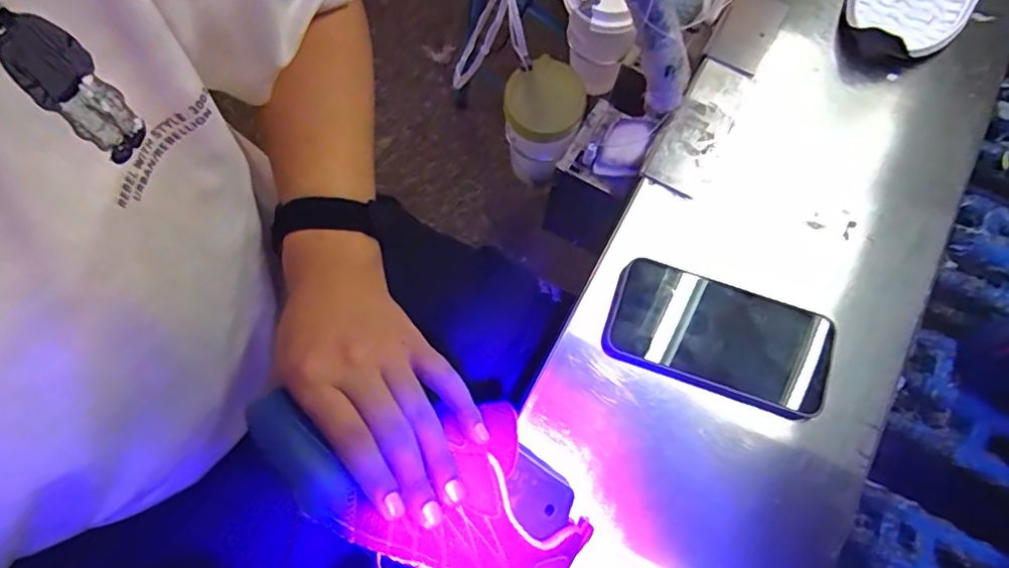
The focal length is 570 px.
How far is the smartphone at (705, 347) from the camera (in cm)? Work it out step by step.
Edge pixels: (612, 301), (828, 373)
Physical size across the view ≈ 17.0 cm
Size in the image = √((828 - 612)² + (373 - 301)²) = 228 px
Depth = focal length × physical size / size in the image = 570 × 17.0 / 228 = 42.5 cm
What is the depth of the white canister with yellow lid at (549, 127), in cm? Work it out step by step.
Edge pixels: (544, 54), (544, 183)
Physical size across the view ≈ 13.1 cm
Size in the image = 183 - 54 = 129 px
Depth = focal length × physical size / size in the image = 570 × 13.1 / 129 = 57.9 cm
